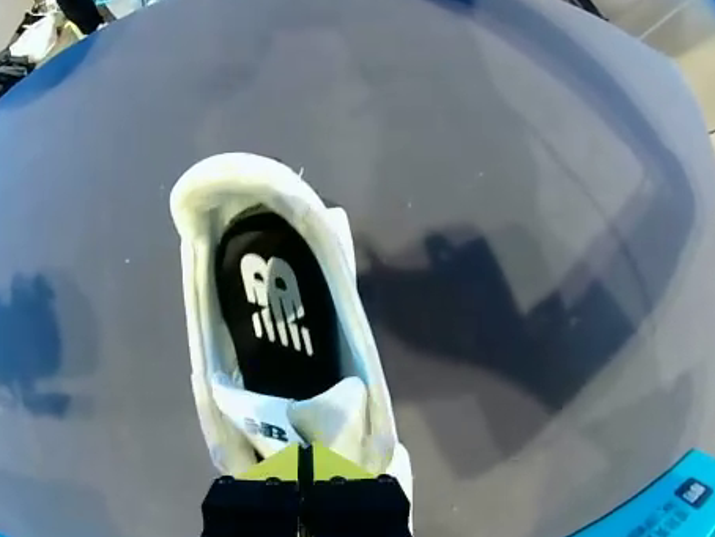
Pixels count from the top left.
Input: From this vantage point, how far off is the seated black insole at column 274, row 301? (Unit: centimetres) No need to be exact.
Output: 17 cm
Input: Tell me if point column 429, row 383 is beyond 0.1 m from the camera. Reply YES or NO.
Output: YES
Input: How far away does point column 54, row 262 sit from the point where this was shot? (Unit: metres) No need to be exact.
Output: 0.20 m
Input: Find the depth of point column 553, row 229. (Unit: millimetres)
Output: 239 mm
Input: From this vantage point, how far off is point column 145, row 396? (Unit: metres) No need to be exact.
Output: 0.20 m
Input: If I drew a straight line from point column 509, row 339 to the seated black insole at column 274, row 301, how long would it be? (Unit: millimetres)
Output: 171 mm
